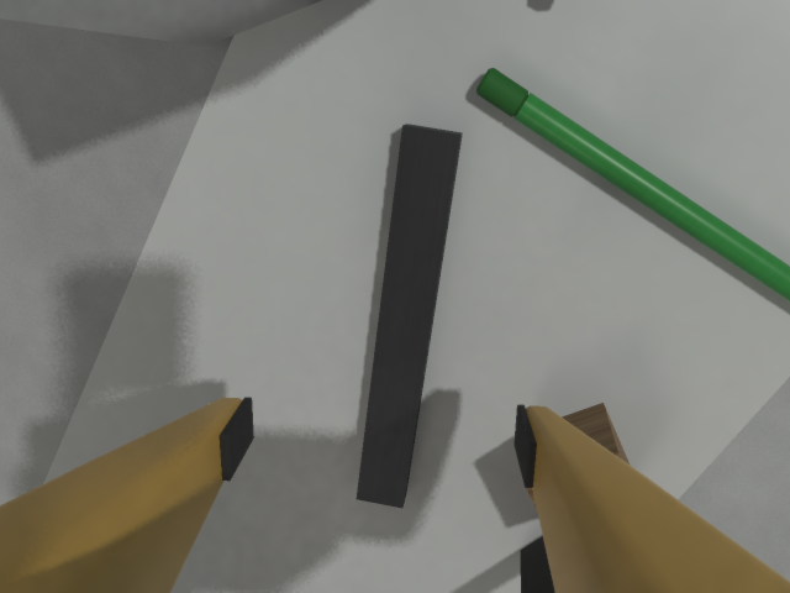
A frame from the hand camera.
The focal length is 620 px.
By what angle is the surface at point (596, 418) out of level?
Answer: ~90°
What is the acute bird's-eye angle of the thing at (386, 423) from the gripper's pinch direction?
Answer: ~84°
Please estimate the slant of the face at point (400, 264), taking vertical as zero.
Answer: ~90°
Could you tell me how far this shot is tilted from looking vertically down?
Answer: ~21°
